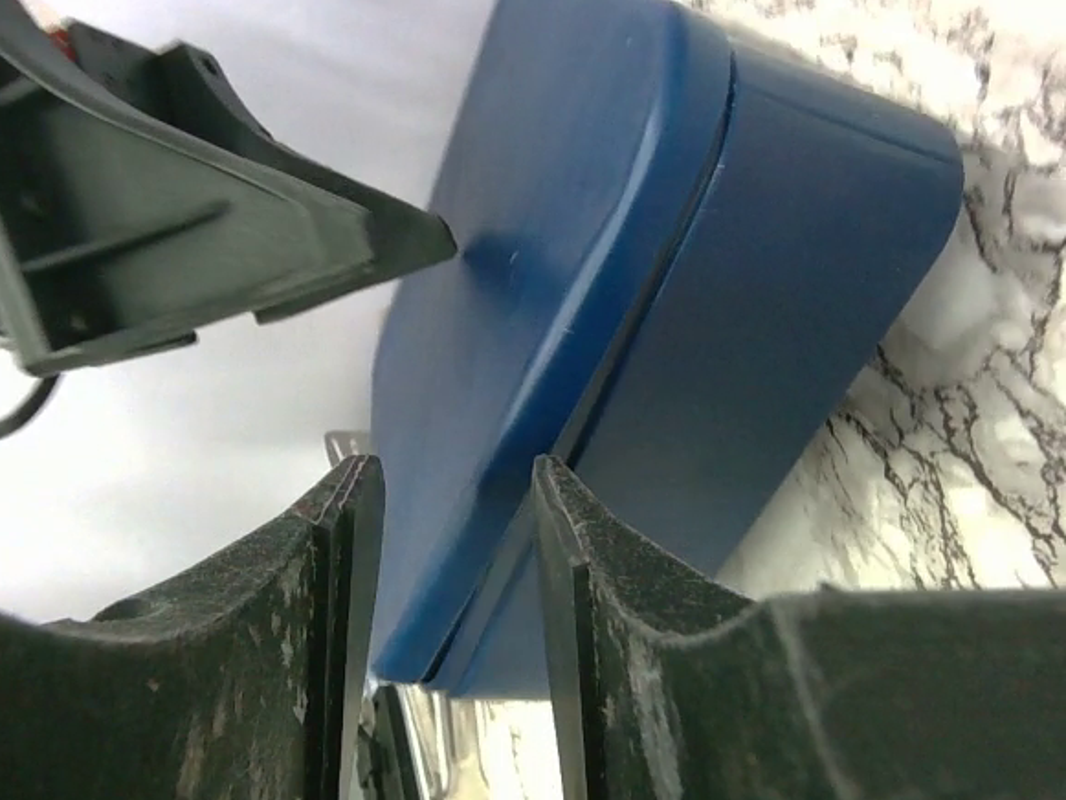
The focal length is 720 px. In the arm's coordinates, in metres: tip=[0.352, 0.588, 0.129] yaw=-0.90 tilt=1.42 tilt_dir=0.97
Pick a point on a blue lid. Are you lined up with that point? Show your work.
Blue lid: at (582, 149)
Spot straight below the gripper: (640, 487)
Offset right in the image ≈ 0.032 m (measured parallel to the ground, though from here the point appears left of the landing spot)
Offset up in the image ≈ 0.063 m
Image right, in the arm's axes = (cos(yaw), sin(yaw)) = (cos(-0.90), sin(-0.90)) = (0.622, -0.783)
Image up, in the arm's axes = (-sin(yaw), cos(yaw)) = (0.783, 0.622)
Move = offset right × image right + offset up × image up = 0.032 × (0.622, -0.783) + 0.063 × (0.783, 0.622) = (0.069, 0.014) m
New position = tip + move = (0.352, 0.588) + (0.069, 0.014) = (0.421, 0.602) m
Distance to move = √(0.069² + 0.014²) = 0.070 m
Lined up (within 0.02 m)? 0.070 ≥ 0.02, so no
